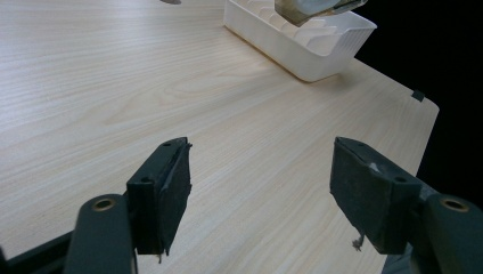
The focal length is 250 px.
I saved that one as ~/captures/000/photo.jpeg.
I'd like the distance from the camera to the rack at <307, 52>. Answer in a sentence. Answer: Along the camera's viewing axis, the rack at <307, 52> is 34.7 centimetres out.
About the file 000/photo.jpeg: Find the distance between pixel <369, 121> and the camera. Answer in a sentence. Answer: From the look of it, pixel <369, 121> is 35.5 centimetres from the camera.
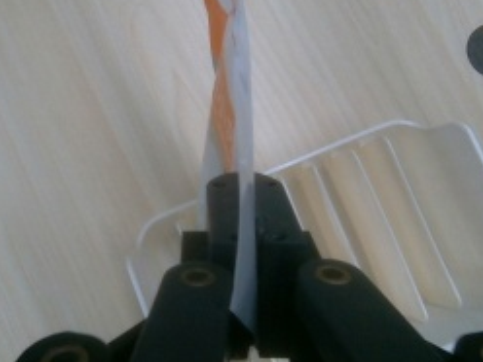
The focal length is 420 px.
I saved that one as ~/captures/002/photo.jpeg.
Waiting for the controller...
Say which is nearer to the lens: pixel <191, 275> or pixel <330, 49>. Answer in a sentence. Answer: Weighing pixel <191, 275> against pixel <330, 49> for camera distance, the nearer is pixel <191, 275>.
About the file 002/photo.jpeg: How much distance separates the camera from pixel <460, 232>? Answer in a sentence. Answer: Pixel <460, 232> sits 31.3 centimetres from the camera.
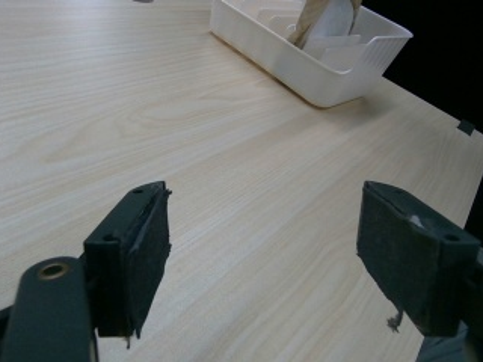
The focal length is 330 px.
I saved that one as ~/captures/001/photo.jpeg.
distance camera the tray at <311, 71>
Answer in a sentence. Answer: Measured from the camera, the tray at <311, 71> is 35.7 centimetres away.
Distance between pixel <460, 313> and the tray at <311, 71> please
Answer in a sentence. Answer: Pixel <460, 313> and the tray at <311, 71> sit about 32.5 centimetres from each other.
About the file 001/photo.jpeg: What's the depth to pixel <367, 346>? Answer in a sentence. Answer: Pixel <367, 346> lies at roughly 18.7 centimetres from the camera.
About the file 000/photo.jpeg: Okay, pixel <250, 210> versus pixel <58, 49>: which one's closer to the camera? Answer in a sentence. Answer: Comparing pixel <250, 210> and pixel <58, 49>, the smaller distance from the camera belongs to pixel <250, 210>.
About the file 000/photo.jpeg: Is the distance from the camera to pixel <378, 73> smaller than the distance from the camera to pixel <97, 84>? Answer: no
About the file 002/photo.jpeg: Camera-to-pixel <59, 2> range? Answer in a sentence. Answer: Pixel <59, 2> lies at roughly 36.0 centimetres from the camera.
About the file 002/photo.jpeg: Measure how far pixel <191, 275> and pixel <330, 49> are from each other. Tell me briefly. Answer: Straight-line distance, pixel <191, 275> to pixel <330, 49>: 33.8 centimetres.
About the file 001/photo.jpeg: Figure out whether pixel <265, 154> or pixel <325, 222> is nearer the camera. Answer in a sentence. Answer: Comparing pixel <325, 222> and pixel <265, 154>, the smaller distance from the camera belongs to pixel <325, 222>.
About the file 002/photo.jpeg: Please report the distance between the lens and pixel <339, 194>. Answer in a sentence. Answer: Pixel <339, 194> is at a depth of 32.9 centimetres.
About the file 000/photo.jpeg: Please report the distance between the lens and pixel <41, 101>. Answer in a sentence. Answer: Pixel <41, 101> appears at a camera distance of 21.8 centimetres.
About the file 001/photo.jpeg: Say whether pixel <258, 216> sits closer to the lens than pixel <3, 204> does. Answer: no
